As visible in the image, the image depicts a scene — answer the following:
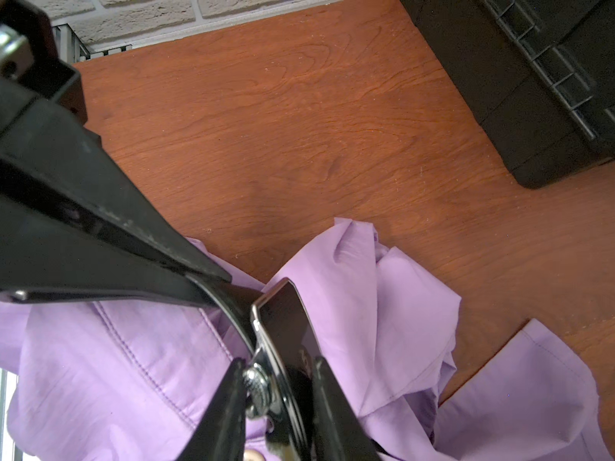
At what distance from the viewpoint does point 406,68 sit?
1.263 ft

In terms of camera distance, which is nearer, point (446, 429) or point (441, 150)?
point (446, 429)

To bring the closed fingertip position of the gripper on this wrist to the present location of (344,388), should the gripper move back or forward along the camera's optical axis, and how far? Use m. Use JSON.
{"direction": "forward", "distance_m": 0.117}

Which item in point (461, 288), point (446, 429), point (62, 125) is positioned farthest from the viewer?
point (461, 288)

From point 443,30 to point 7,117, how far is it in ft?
1.471

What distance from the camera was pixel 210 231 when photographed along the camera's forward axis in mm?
297

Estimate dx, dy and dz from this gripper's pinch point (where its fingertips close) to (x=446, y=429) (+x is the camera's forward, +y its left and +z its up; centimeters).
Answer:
(16.4, -13.3, -12.3)

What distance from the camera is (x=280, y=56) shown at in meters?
0.381

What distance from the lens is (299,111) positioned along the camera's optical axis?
354mm

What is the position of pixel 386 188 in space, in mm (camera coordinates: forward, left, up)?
(329, -94, 49)

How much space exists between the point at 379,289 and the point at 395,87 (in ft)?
0.886

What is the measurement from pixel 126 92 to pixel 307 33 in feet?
0.927

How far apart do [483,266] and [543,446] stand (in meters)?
0.149

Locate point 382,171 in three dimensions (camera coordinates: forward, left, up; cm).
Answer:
(33.4, -9.1, 6.9)

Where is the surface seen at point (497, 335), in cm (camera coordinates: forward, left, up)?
(28.9, -19.3, -10.0)

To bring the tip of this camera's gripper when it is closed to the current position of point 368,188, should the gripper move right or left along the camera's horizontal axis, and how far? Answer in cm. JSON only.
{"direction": "right", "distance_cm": 7.8}

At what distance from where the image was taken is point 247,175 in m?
0.321

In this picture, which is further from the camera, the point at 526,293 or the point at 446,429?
the point at 526,293

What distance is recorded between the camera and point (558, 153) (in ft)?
0.941

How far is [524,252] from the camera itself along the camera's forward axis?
12.52 inches

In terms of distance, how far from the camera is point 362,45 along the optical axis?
1.293ft

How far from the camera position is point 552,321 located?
0.978 feet

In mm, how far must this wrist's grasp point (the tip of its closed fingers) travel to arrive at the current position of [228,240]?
222

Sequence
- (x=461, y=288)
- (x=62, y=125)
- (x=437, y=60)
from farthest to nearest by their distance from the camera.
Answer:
(x=437, y=60) → (x=461, y=288) → (x=62, y=125)

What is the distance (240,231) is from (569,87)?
0.332 metres

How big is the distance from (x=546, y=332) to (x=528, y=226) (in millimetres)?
108

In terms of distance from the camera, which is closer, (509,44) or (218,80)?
(509,44)
